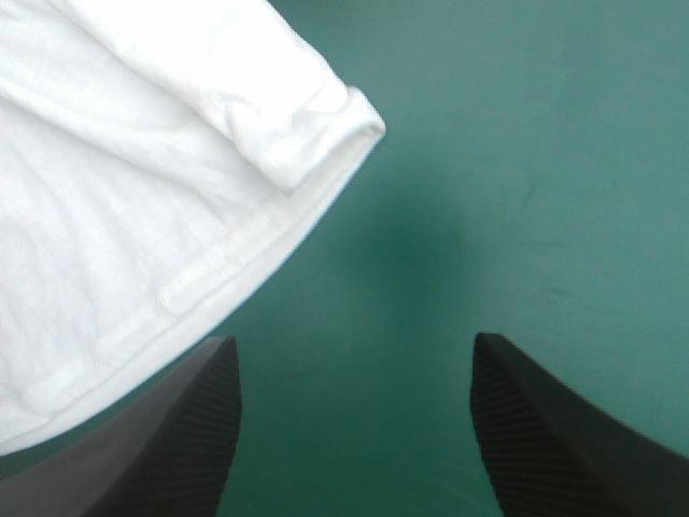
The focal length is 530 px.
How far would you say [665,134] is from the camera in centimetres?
23.7

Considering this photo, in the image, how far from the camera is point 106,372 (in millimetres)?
269

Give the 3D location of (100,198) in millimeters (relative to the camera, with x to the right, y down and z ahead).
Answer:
(-117, -17, 258)

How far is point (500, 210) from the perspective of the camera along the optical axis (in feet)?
0.811

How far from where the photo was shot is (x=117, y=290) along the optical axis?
26.6 centimetres

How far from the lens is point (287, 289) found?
0.260m

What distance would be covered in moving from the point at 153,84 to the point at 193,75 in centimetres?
2.2

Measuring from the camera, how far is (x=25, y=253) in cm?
26.9

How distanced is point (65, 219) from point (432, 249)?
0.179 metres

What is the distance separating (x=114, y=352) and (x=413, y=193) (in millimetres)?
168

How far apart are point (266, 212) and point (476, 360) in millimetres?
156

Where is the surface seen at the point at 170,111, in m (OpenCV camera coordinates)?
(-0.082, -0.058, 0.254)

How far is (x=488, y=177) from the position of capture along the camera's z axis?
0.807 ft

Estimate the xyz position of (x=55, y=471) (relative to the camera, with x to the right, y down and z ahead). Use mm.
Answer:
(-38, 31, 71)

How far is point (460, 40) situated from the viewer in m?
0.242

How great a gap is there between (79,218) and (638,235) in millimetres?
263

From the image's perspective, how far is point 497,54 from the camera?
9.46 inches

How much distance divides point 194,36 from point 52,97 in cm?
7.8
